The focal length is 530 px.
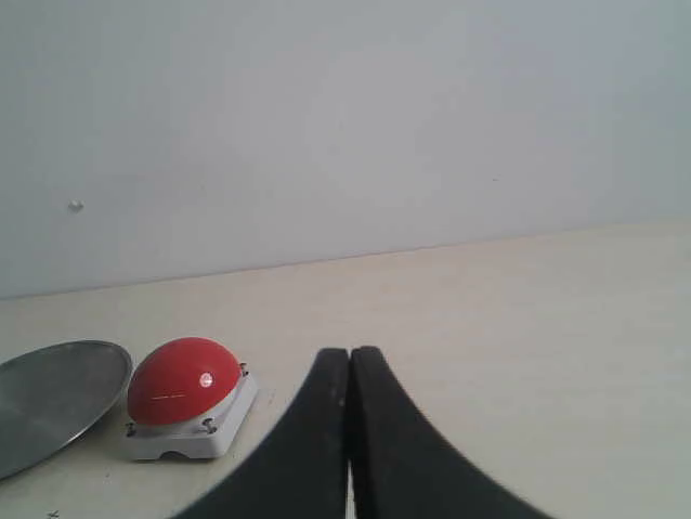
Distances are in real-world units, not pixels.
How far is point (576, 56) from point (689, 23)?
4.50 inches

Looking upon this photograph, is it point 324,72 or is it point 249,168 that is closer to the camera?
point 324,72

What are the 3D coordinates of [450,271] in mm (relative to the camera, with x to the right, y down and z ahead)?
(123, 14, 627)

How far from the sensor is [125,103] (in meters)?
0.626

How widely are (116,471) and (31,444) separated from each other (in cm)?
10.3

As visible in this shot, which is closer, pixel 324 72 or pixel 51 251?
pixel 324 72

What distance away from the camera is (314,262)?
71.1cm

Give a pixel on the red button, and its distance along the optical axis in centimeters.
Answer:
[184,380], 41.5 centimeters

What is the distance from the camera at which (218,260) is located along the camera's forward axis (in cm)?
72.1

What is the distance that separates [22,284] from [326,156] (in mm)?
475

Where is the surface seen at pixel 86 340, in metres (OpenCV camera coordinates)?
(-0.279, 0.087, 0.581)

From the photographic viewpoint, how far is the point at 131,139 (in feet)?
2.119

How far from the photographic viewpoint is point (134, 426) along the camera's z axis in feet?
1.392

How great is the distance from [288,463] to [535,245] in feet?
2.054

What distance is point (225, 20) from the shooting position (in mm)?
574

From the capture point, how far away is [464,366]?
18.24 inches

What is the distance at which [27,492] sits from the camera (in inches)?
16.62

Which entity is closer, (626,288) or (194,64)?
(626,288)
